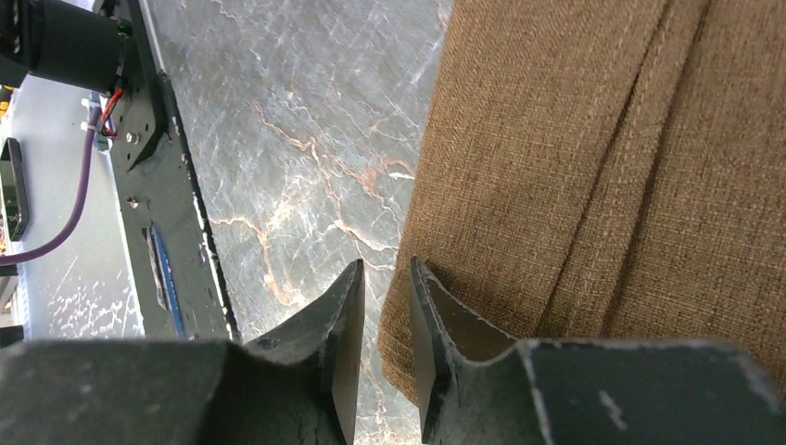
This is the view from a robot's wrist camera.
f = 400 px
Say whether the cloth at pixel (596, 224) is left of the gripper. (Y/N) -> N
